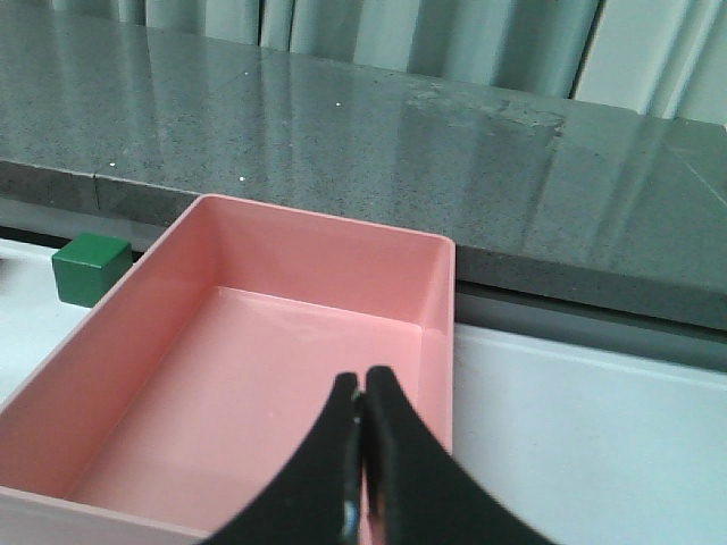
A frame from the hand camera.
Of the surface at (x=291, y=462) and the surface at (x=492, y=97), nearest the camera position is the surface at (x=291, y=462).
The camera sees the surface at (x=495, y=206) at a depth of 607 mm.
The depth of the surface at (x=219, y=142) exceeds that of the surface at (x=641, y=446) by 182 mm.
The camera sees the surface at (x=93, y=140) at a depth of 606 mm.
